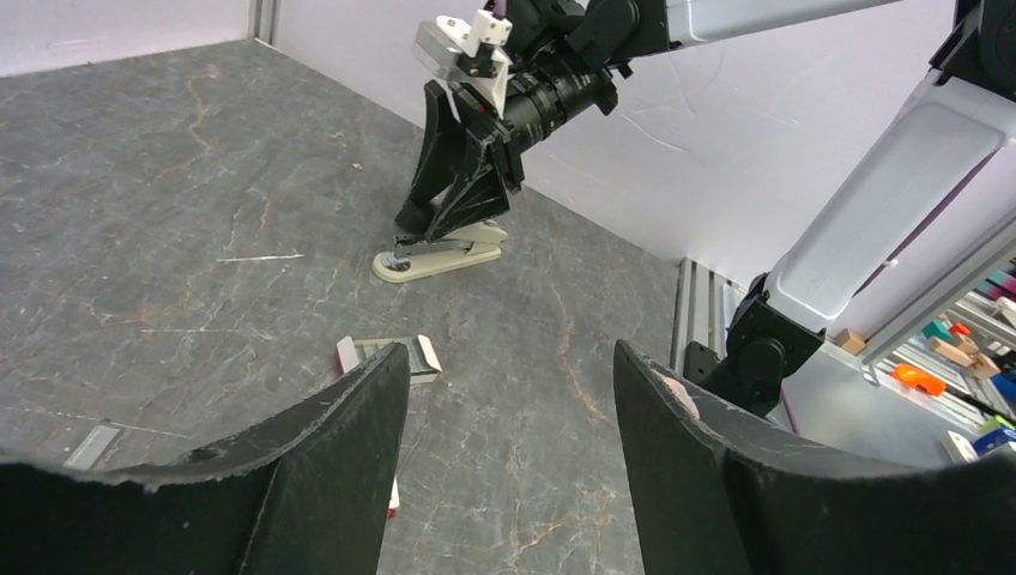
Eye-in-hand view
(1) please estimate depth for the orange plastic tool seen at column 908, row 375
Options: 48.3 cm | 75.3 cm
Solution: 75.3 cm
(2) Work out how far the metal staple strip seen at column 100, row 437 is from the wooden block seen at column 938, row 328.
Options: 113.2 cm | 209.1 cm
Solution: 113.2 cm
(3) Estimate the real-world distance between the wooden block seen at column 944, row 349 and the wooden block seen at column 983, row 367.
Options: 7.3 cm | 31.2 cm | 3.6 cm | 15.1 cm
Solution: 7.3 cm
